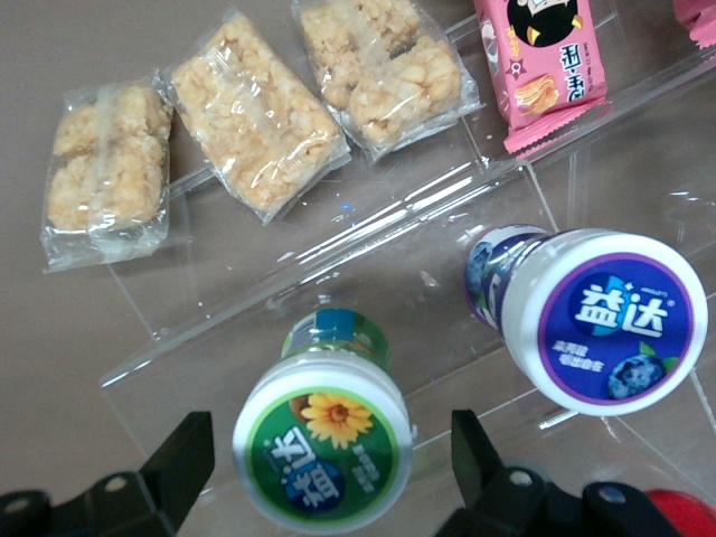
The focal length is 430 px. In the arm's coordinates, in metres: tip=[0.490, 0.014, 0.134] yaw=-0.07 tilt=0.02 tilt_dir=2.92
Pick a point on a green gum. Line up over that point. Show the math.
Green gum: pixel (323, 441)
Where the gripper would land: (336, 417)
Error right in the image: about 0.000 m
Error up in the image: about 0.007 m (as if seen from straight overhead; perspective puts the point's pixel below the landing spot)
Image right, in the arm's axes = (cos(yaw), sin(yaw)) = (cos(-0.07), sin(-0.07)) = (0.998, -0.070)
Image up, in the arm's axes = (-sin(yaw), cos(yaw)) = (0.070, 0.998)
Move = error right * image right + error up * image up = 0.000 * (0.998, -0.070) + 0.007 * (0.070, 0.998) = (0.000, 0.007) m
New position = tip + move = (0.490, 0.014) + (0.000, 0.007) = (0.490, 0.021) m
Length of the move = sqrt(0.000^2 + 0.007^2) = 0.007 m
Already lined up (within 0.02 m)? 0.007 < 0.02, so yes
